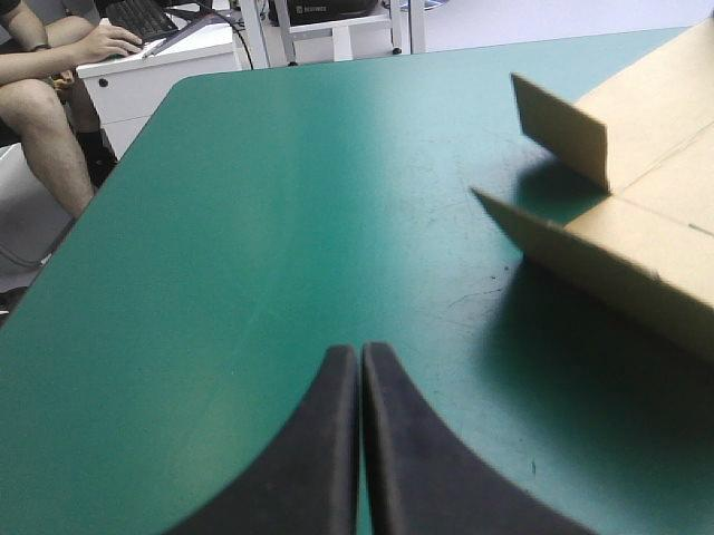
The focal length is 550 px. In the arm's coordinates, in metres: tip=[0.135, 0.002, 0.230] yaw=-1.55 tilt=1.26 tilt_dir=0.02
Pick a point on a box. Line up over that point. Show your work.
Box: pixel (638, 134)
Where the gripper would land: below the picture
Error right in the picture ≈ 0.237 m
Error up in the picture ≈ 0.335 m
Picture right, in the arm's axes = (cos(yaw), sin(yaw)) = (cos(-1.55), sin(-1.55)) = (0.021, -1.000)
Picture up, in the arm's axes = (-sin(yaw), cos(yaw)) = (1.000, 0.021)
Move = error right × picture right + error up × picture up = 0.237 × (0.021, -1.000) + 0.335 × (1.000, 0.021) = (0.340, -0.230) m
Goal = tip + move = (0.135, 0.002) + (0.340, -0.230) = (0.475, -0.228) m
Length of the move = √(0.340² + (-0.230)²) = 0.410 m
Lined up already (within 0.02 m)? 0.410 ≥ 0.02, so no
